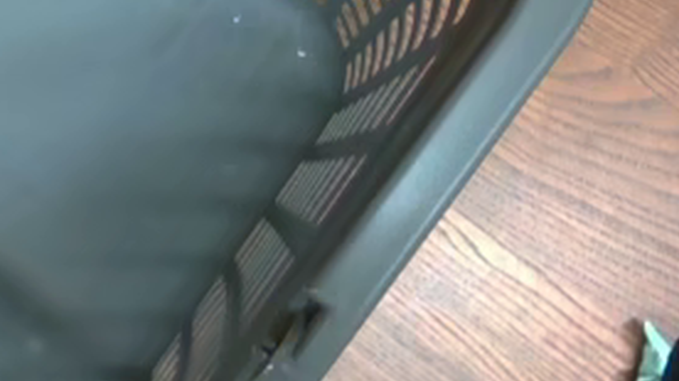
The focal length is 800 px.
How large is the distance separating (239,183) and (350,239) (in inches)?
10.19

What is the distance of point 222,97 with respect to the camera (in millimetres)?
448

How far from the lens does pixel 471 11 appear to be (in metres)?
0.225

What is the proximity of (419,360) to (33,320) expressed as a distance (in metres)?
0.218

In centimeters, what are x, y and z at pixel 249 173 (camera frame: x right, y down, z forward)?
(-5.1, -1.0, 44.8)

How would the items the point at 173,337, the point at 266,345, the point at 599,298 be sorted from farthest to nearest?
the point at 599,298
the point at 173,337
the point at 266,345

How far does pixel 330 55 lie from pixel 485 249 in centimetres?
14.2

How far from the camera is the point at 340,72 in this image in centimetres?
44.9

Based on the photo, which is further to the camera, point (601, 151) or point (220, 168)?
point (601, 151)

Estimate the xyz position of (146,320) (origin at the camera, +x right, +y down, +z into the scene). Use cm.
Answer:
(-10.8, 7.2, 44.2)

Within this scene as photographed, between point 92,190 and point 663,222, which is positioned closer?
point 92,190

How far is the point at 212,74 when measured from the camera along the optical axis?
1.470 feet

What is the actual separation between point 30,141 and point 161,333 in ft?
0.431

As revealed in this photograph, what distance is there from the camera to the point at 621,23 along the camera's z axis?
0.488m

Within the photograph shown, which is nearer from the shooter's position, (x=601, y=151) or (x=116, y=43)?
(x=116, y=43)

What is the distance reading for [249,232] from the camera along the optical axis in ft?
1.453

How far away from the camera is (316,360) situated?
7.70 inches

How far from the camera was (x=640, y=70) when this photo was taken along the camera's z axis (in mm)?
488

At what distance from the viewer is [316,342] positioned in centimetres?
19.5

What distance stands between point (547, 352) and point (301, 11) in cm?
23.6

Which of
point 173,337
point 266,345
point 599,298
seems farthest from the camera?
point 599,298

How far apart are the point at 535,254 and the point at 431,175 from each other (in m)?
0.299

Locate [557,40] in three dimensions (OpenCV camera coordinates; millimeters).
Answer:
(52, -37, 201)
